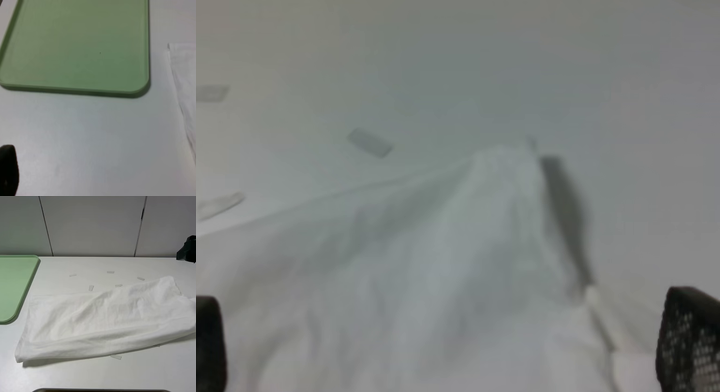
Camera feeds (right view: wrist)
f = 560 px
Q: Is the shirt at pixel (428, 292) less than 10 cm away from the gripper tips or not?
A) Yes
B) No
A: B
